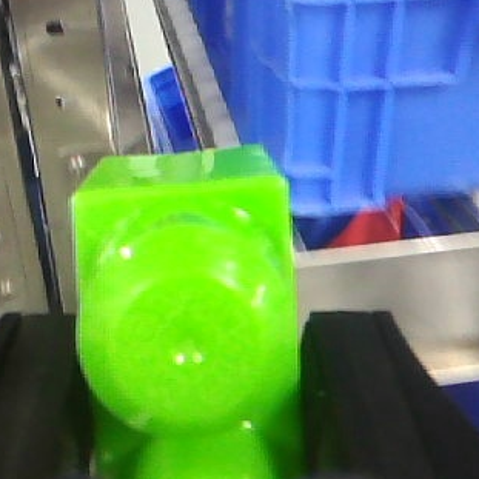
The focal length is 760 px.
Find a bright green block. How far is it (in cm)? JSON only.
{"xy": [182, 234], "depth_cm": 10.4}
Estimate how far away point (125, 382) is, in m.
0.10
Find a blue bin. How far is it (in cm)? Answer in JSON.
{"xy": [445, 6], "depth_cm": 39.7}
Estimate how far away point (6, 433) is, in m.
0.09
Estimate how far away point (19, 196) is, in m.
0.47
